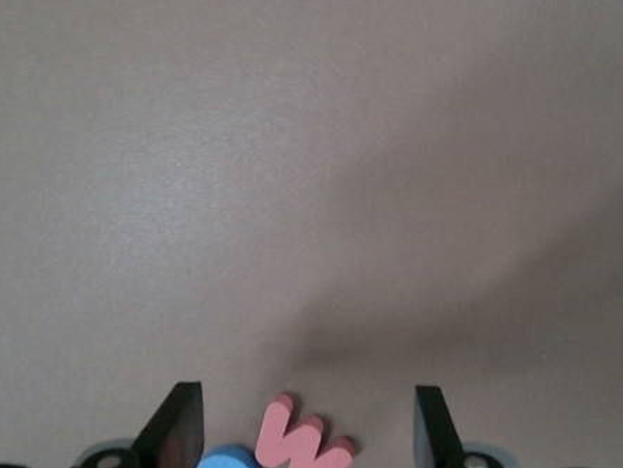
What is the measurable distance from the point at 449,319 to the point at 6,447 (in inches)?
7.25

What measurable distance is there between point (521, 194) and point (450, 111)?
0.037 meters

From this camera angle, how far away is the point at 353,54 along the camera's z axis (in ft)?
0.598

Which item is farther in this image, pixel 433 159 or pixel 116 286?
pixel 116 286

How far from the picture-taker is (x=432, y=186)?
18.5 centimetres

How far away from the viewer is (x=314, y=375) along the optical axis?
0.203m

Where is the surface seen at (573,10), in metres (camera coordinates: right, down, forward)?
(0.085, -0.073, 0.168)

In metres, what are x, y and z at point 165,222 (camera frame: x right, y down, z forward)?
(-0.053, -0.004, 0.203)

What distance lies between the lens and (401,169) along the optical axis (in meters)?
0.186

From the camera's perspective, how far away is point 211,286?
204 millimetres

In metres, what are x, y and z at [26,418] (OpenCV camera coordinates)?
(-0.113, 0.073, 0.225)

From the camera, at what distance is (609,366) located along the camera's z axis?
185 millimetres

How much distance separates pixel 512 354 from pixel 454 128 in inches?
3.24

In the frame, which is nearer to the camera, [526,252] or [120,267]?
[526,252]

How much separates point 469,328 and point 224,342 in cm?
9.0

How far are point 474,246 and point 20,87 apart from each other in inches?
6.87

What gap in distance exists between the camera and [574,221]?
179 millimetres

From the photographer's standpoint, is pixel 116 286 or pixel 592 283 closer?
pixel 592 283

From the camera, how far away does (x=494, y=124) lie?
0.585 ft

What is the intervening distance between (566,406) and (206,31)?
18.4 cm

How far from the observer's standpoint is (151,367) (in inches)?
8.39
